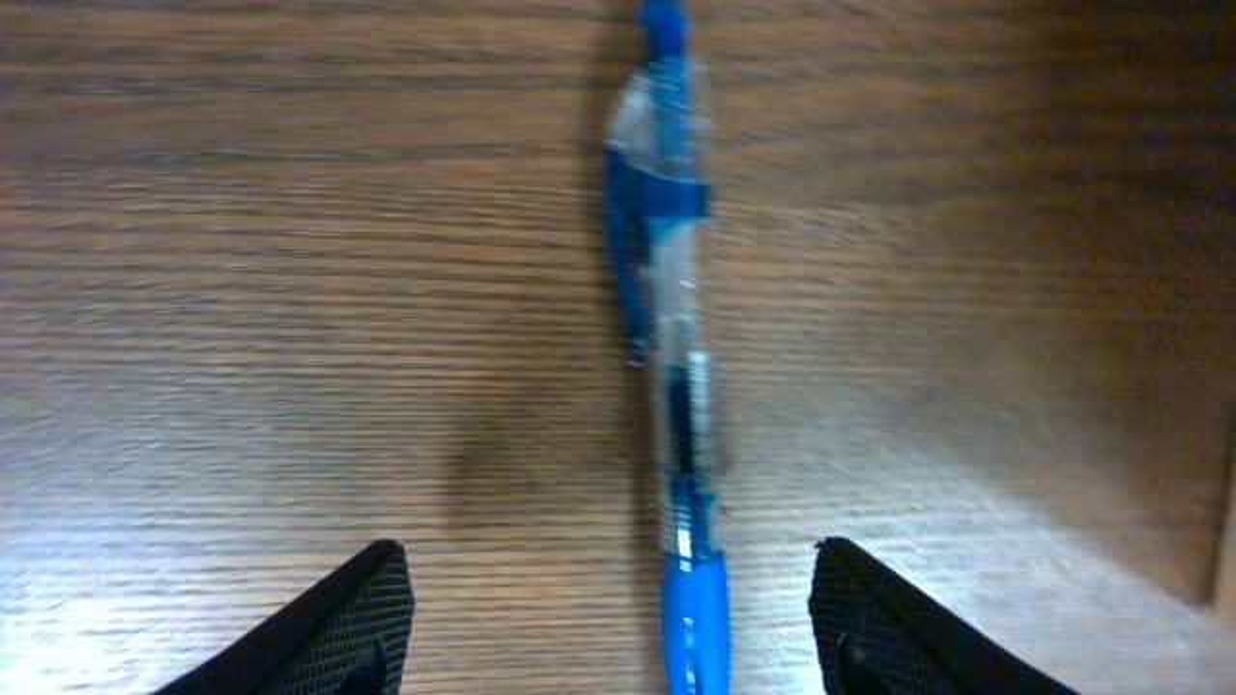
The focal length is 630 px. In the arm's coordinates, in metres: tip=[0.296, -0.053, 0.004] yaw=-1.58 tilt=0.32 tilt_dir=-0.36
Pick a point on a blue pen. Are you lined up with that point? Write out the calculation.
Blue pen: at (659, 192)
Where the gripper would land: (601, 518)
Error right in the picture ≈ 0.007 m
Error up in the picture ≈ 0.057 m
Picture right, in the arm's axes = (cos(yaw), sin(yaw)) = (cos(-1.58), sin(-1.58)) = (-0.009, -1.000)
Picture up, in the arm's axes = (-sin(yaw), cos(yaw)) = (1.000, -0.009)
Move = error right * picture right + error up * picture up = 0.007 * (-0.009, -1.000) + 0.057 * (1.000, -0.009) = (0.057, -0.008) m
Target = tip + move = (0.296, -0.053) + (0.057, -0.008) = (0.353, -0.061) m
Distance to move = sqrt(0.057^2 + (-0.008)^2) = 0.058 m
Lined up (within 0.02 m)? 0.058 >= 0.02, so no
